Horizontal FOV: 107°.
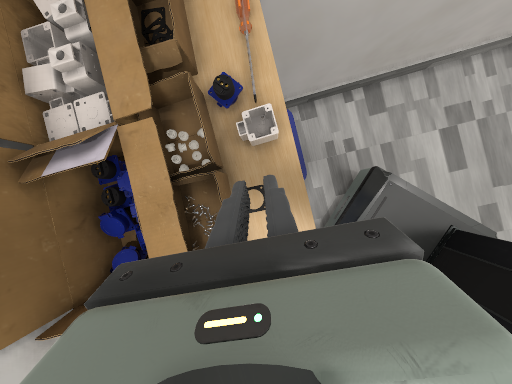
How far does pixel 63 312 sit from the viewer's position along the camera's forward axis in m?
0.273

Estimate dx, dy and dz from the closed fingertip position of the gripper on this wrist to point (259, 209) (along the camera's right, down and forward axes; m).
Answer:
(0.006, 0.037, 0.184)

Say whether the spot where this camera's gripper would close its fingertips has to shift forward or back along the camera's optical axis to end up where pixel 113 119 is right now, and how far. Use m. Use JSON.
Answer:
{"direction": "forward", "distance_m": 0.087}

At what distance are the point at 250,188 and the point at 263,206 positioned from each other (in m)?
0.043

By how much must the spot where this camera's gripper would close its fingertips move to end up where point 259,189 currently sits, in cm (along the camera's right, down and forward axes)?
(0.6, -0.2, 18.4)

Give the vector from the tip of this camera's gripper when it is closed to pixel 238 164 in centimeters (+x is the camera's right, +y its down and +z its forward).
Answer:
(-3.5, -5.1, 18.8)

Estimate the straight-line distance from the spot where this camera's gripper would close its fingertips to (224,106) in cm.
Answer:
23.7

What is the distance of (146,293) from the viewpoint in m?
0.063

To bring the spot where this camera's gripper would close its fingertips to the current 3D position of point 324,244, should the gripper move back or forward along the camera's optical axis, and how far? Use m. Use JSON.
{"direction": "back", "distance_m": 0.121}

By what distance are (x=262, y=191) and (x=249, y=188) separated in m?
0.026

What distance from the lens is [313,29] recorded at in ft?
1.891

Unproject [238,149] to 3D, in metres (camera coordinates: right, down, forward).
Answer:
(-0.034, -0.084, 0.373)

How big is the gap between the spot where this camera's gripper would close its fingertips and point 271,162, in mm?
192

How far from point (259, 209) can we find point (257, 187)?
0.141 ft

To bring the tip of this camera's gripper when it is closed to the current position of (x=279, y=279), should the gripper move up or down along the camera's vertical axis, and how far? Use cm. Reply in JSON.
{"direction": "down", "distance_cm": 2.9}

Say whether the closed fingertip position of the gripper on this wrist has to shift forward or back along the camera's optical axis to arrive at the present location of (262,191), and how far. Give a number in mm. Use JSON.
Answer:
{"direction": "forward", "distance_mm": 183}

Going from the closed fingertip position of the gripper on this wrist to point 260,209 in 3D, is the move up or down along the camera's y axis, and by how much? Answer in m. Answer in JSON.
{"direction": "down", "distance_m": 0.037}

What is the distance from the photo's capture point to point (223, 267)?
6.6cm

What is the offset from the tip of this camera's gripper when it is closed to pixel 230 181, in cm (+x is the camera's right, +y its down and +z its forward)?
(-5.1, -1.8, 19.0)

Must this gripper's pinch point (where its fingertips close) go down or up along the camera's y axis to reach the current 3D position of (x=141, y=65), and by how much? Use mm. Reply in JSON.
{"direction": "up", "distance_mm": 177}
